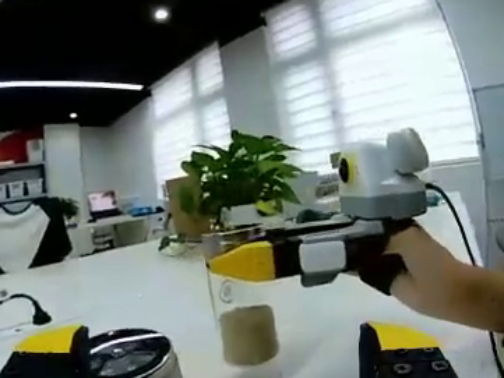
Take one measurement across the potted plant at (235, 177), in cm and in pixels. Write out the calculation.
Real size ≈ 34.5 cm
Opposite edges: (180, 193), (290, 163)
Size in the image = sqrt((290 - 180)^2 + (193 - 163)^2) = 114 px
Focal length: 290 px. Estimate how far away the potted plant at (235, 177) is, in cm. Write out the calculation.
Depth = focal length * real size / size in the image = 290 * 34.5 / 114 = 87.8 cm
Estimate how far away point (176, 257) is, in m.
0.88
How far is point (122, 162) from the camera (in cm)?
514.9
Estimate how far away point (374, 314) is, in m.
0.33
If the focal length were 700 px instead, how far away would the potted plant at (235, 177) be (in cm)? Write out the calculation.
Depth = focal length * real size / size in the image = 700 * 34.5 / 114 = 211.8 cm
